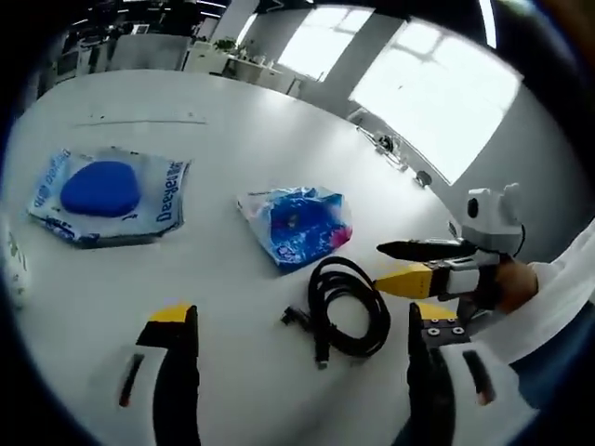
Question: What distance separates the surface at column 387, row 112 from the low counter near column 246, row 70?
Answer: 2.44 metres

Question: Is distance camera to the low counter near column 246, row 70 smaller than 1 metre? Reply YES or NO.
Answer: NO

Question: Distance of the surface at column 167, row 118 from the lens?
Answer: 0.26 metres

